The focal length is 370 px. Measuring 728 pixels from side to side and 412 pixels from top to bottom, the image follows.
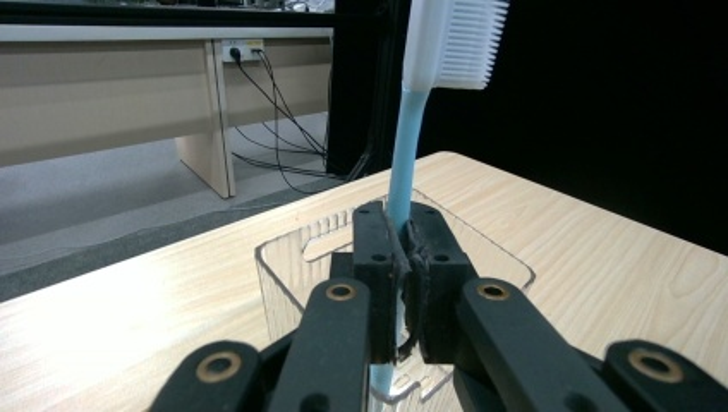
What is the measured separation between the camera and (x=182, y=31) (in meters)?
1.190

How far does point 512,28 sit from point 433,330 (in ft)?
3.672

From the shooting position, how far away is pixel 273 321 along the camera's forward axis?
0.174 meters

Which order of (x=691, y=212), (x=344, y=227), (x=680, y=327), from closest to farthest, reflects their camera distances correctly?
(x=344, y=227)
(x=680, y=327)
(x=691, y=212)

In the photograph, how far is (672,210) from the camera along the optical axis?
86.5 cm

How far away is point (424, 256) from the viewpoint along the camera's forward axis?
8.4 centimetres

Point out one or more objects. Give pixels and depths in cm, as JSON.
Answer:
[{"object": "toothbrush", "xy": [404, 162], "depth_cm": 9.5}]

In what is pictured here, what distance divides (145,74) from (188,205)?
55.4 centimetres

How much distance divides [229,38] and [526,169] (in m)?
1.082

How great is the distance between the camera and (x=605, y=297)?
329 mm

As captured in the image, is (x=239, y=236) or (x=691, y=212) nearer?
(x=239, y=236)

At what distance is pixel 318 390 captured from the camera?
5.0 centimetres

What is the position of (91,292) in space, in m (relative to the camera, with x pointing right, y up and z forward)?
(-0.214, -0.068, 0.290)

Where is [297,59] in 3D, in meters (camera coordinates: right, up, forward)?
(-0.269, 0.599, 1.513)

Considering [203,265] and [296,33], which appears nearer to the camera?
[203,265]

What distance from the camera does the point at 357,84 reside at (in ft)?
4.444

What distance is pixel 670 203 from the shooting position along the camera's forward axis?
0.862 m

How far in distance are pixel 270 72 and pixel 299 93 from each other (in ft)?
0.565
